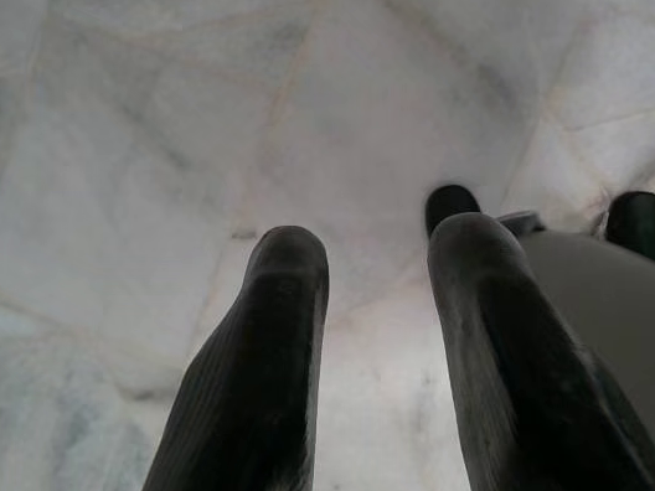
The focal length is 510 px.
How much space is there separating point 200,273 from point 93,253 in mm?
146

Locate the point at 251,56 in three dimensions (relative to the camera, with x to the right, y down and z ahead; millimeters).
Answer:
(-95, -236, 621)

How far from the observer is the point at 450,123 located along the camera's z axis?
0.61 meters

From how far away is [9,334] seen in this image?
0.70 m

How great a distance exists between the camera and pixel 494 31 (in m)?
0.59

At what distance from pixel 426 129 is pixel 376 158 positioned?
70 millimetres

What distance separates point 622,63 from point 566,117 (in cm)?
9.2

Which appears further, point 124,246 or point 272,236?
point 124,246

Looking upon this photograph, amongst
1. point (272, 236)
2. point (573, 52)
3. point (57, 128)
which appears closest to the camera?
point (272, 236)

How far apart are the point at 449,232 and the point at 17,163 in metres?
0.73

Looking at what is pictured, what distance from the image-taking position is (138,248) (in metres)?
0.67

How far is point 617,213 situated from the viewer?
1.951ft

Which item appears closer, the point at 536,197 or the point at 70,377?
the point at 536,197

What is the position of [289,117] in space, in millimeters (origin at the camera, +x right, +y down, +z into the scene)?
(-47, -161, 626)

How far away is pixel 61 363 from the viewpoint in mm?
699

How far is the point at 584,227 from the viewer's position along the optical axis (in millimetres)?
612

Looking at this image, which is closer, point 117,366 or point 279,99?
point 279,99

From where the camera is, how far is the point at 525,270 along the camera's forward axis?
0.08m

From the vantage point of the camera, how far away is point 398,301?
642mm

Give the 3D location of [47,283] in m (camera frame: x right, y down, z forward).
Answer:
(-0.374, 0.050, 0.688)

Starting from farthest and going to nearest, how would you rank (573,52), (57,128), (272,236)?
(57,128)
(573,52)
(272,236)

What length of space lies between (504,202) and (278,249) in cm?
57.4

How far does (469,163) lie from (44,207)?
0.56 m
